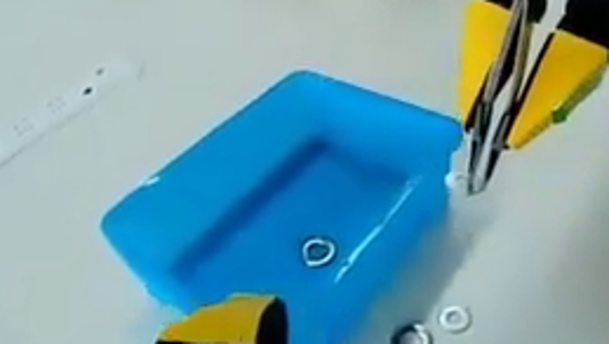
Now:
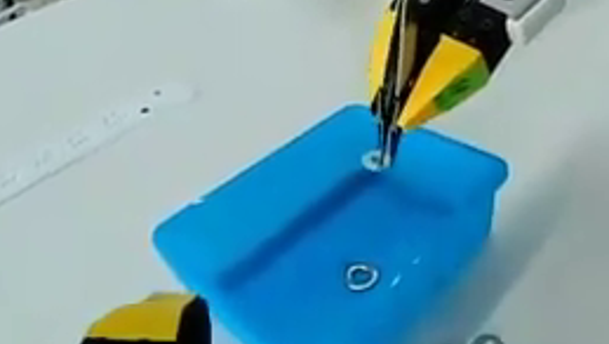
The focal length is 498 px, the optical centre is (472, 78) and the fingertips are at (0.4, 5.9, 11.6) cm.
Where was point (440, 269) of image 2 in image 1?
[400, 239]
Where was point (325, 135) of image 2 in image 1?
[273, 104]
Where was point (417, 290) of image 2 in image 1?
[377, 263]
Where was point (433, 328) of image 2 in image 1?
[397, 302]
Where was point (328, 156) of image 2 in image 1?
[277, 127]
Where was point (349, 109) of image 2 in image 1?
[296, 75]
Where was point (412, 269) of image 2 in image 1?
[370, 241]
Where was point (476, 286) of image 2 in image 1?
[438, 255]
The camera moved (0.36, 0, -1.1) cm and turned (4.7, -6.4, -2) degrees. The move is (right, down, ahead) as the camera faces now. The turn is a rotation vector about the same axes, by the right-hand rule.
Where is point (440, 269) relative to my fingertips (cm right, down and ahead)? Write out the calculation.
In image 1: (400, 239)
Lens distortion: too large to triangulate
Depth ~ 24.4 cm
Right of the camera ~ -1.6 cm
Down from the camera ~ 9.9 cm
From the fingertips = (right, down, depth) - fingertips = (-1.6, 9.9, 24.4) - (0.4, 5.9, 11.6) = (-2.0, 4.0, 12.8) cm
Would the fingertips close on that exact spot? no
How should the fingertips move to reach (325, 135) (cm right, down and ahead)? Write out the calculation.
In image 1: (273, 104)
Lens distortion: small
With the camera's turn undone = (273, 104) rotated by (-4.7, 6.4, 2) degrees = (332, 138)
Shift in x = 332 - 325 = 7 px, too small to triangulate
Depth ~ 30.8 cm
Right of the camera ~ -9.4 cm
Down from the camera ~ 3.6 cm
From the fingertips = (right, down, depth) - fingertips = (-9.4, 3.6, 30.8) - (0.4, 5.9, 11.6) = (-9.8, -2.3, 19.2) cm
Would the fingertips close on that exact spot? no
